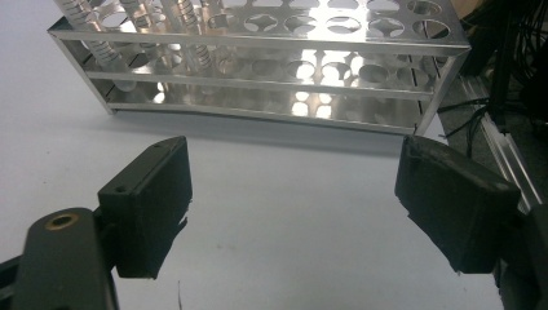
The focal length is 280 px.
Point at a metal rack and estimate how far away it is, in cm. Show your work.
Location: (350, 67)
Edges: (75, 67), (459, 67)
Apparent size = 459 - 75 = 384 px
Actual size: about 23.9 cm
Distance from the camera = focal length * actual size / apparent size = 280 * 23.9 / 384 = 17.4 cm
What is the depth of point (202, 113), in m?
0.224
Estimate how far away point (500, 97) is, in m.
1.048
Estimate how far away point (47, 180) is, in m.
0.194
